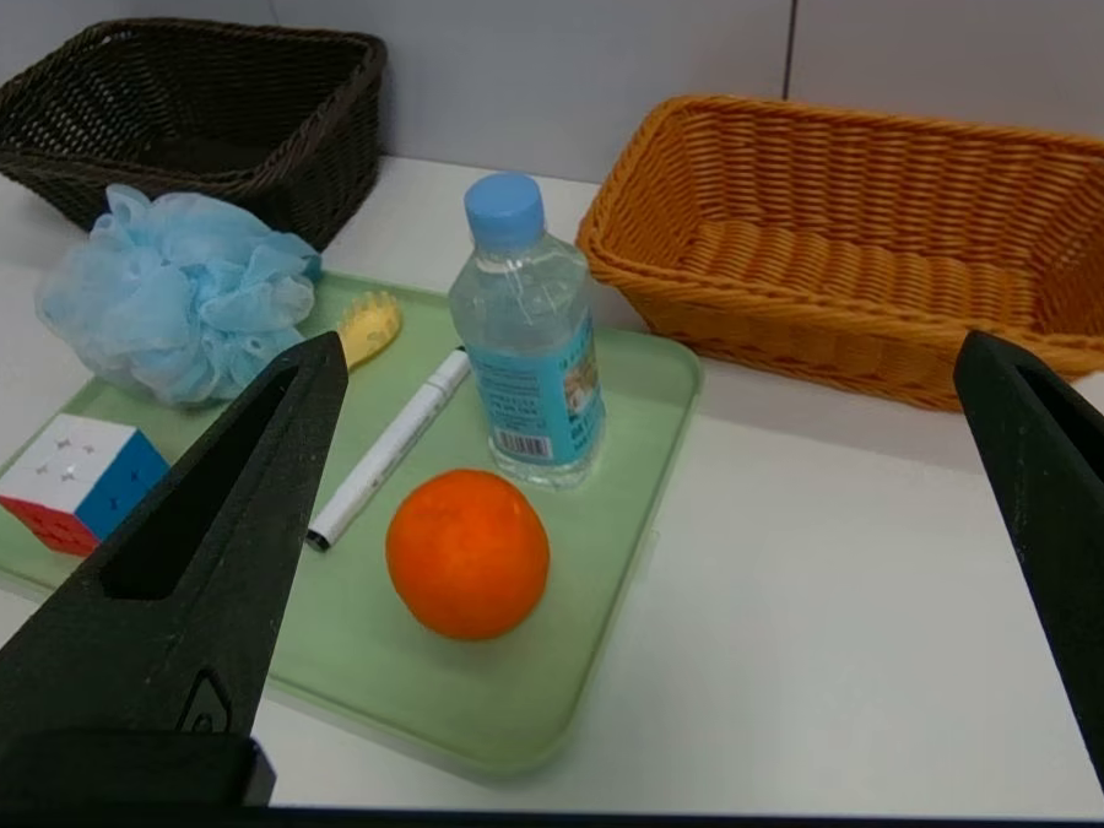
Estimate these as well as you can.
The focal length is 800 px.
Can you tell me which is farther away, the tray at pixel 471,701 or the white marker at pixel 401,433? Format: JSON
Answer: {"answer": "white marker"}
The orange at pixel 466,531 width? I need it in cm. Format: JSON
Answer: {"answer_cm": 6.7}
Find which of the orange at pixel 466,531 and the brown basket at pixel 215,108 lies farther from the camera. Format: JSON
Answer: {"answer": "brown basket"}
